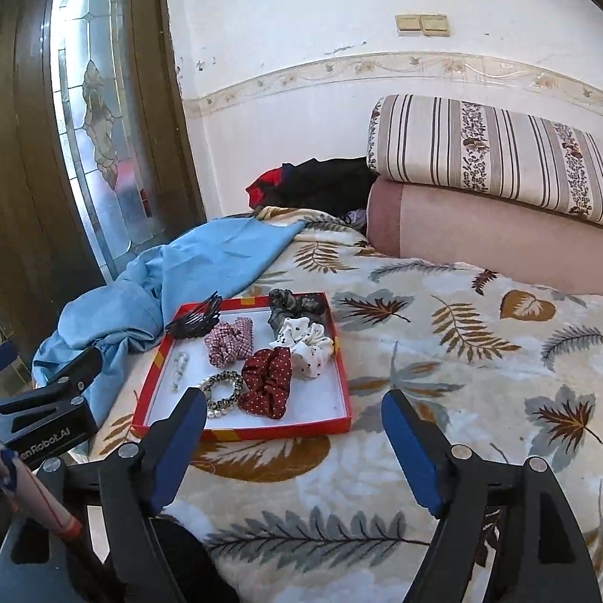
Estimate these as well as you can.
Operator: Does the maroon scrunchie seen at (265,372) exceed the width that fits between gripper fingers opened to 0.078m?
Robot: no
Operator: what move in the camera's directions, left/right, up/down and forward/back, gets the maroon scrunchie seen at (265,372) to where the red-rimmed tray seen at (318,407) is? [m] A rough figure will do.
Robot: 0.06m right / 0.04m down / 0.01m back
